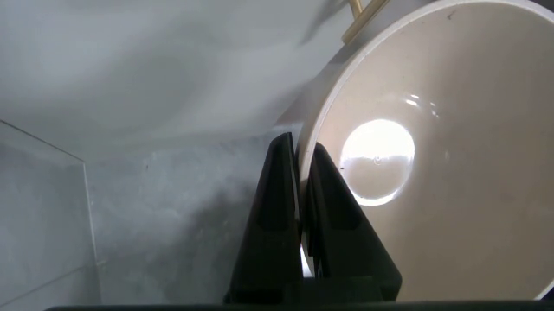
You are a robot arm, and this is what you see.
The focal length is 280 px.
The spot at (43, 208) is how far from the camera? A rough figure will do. 46 cm
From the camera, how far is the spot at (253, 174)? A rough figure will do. 81 cm
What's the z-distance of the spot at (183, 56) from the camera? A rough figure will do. 29 cm
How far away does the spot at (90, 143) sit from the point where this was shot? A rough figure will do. 49 cm
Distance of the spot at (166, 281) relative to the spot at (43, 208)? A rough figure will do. 34 cm
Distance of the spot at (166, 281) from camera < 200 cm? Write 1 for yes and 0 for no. 1
